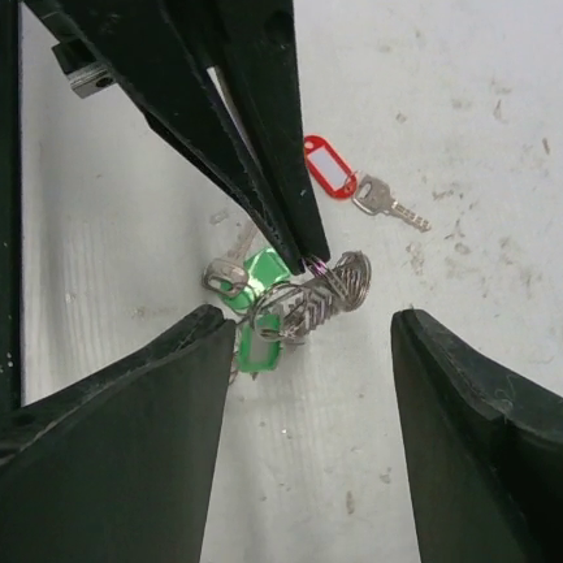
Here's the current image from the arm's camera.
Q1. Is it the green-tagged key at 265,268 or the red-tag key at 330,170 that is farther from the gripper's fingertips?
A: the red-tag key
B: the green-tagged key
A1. A

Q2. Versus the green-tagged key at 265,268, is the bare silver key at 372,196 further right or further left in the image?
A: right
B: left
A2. A

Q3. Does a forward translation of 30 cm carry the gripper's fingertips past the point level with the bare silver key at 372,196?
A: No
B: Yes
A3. B

